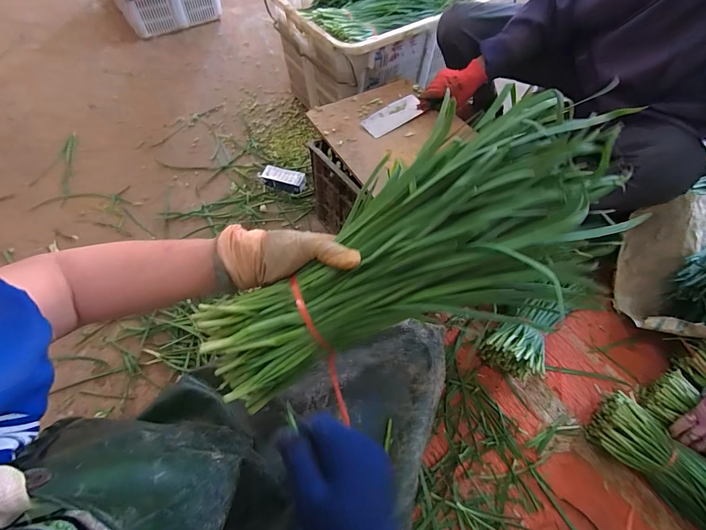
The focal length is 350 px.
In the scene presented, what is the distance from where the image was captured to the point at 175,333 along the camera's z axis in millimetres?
868

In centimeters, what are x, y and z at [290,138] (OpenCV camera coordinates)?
(-22.6, -45.5, 124.9)

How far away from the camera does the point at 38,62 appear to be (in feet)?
4.71

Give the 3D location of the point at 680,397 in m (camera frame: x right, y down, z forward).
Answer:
(0.712, 0.288, 0.752)

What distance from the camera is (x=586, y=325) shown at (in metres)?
0.91

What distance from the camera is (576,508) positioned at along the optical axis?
2.295 feet

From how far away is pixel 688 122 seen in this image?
2.114ft

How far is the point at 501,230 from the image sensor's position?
0.32 meters

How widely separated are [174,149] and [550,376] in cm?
135.7

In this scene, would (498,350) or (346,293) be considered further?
(498,350)

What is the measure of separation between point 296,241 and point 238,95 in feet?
4.25

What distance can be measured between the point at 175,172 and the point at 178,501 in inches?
45.74

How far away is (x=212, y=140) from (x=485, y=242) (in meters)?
1.18

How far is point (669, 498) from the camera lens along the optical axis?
71.5 cm

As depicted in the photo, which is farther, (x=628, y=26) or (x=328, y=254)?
(x=628, y=26)

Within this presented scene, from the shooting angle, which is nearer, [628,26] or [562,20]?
[628,26]

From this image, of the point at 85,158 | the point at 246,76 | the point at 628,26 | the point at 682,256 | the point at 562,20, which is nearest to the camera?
the point at 628,26

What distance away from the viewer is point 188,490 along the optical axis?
0.22 metres

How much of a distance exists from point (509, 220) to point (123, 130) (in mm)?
1464

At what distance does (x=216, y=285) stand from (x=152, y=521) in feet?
0.70

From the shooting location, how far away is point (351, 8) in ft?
3.30

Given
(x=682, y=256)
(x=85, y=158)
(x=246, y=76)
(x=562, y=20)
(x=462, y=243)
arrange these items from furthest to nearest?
1. (x=246, y=76)
2. (x=85, y=158)
3. (x=682, y=256)
4. (x=562, y=20)
5. (x=462, y=243)

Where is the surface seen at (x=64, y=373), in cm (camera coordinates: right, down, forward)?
(-68.5, 25.7, 82.2)
